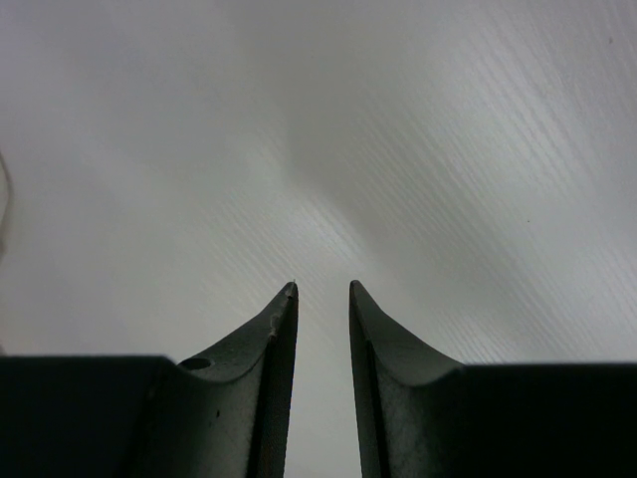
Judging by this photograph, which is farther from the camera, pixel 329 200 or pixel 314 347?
pixel 314 347

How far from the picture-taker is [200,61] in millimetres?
198

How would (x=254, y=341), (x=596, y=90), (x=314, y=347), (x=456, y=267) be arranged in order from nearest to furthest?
1. (x=254, y=341)
2. (x=596, y=90)
3. (x=456, y=267)
4. (x=314, y=347)

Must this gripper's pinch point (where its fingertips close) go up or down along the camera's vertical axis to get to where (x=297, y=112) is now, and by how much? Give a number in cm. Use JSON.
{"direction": "up", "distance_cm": 8.7}

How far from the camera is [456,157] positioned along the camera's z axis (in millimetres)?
217

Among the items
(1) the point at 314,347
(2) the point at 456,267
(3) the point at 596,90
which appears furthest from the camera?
(1) the point at 314,347

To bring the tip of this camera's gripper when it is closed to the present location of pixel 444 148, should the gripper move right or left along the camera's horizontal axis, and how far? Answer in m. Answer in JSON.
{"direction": "right", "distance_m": 0.068}

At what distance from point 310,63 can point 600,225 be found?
195mm

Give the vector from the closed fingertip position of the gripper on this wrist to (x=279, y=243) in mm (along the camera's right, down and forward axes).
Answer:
(-26, -17, 93)

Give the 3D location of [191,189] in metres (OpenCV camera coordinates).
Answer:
(-0.077, -0.030, 0.228)

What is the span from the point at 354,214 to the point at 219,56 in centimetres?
11.2

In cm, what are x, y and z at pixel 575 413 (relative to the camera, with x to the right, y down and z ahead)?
(2.1, 1.4, 3.1)

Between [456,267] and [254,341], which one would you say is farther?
[456,267]

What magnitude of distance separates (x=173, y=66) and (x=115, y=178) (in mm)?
74

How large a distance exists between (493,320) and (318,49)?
0.202 metres

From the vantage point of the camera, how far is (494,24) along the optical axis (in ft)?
0.618

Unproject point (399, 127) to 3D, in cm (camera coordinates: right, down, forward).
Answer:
(4.1, -6.1, 21.1)

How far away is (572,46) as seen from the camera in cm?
19.2

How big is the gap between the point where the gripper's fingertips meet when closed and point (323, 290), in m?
0.108

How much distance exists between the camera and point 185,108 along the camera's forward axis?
20.8 centimetres

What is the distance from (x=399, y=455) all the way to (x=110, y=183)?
0.224m

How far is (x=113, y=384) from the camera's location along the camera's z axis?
0.109ft

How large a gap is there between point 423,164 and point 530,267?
9.9 cm

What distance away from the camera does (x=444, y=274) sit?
9.80 inches

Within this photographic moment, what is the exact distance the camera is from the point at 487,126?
209 millimetres

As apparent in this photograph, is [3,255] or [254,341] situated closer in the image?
[254,341]

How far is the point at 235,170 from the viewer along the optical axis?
0.223 metres
